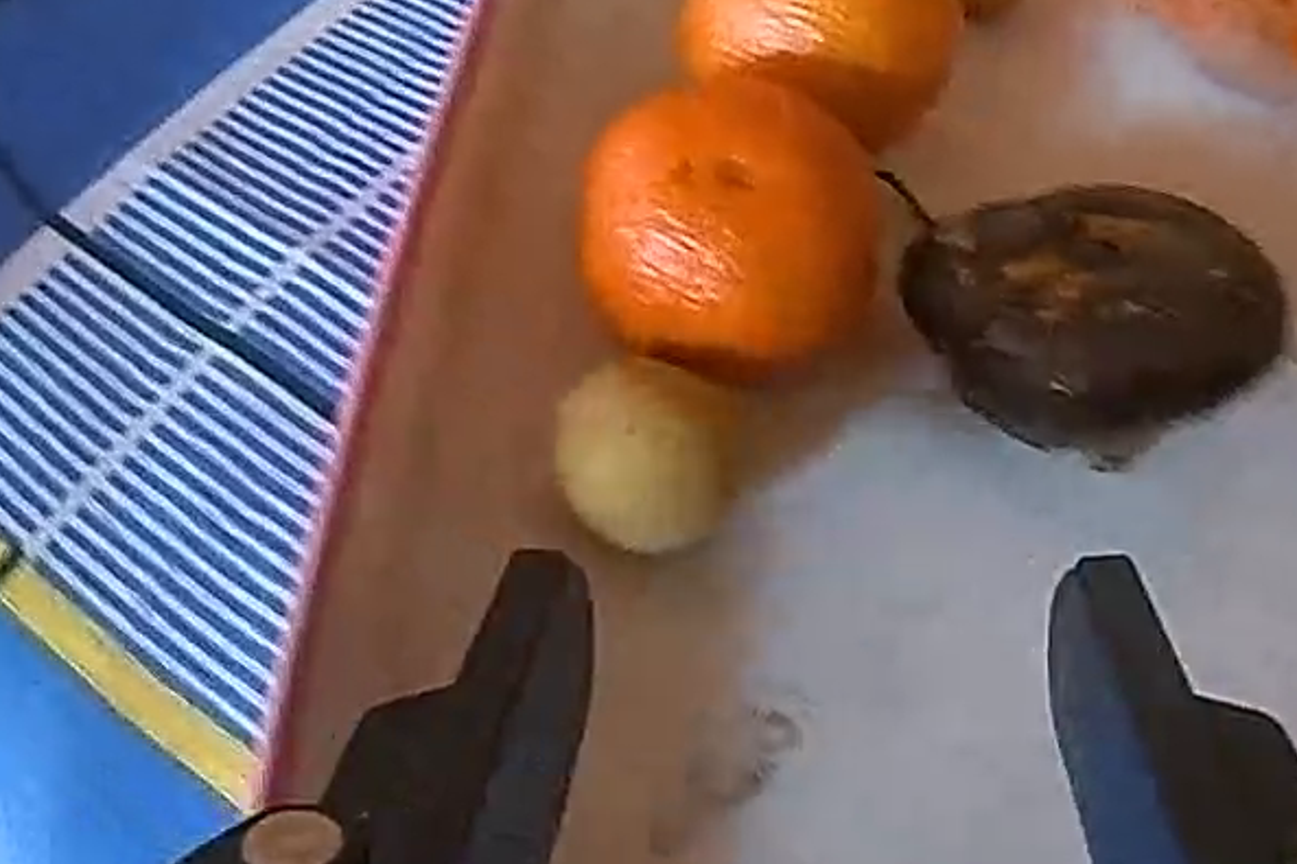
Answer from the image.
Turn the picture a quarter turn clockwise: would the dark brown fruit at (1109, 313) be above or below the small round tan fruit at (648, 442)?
below
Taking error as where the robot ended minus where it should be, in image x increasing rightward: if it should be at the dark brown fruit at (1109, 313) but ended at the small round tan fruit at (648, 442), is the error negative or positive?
negative
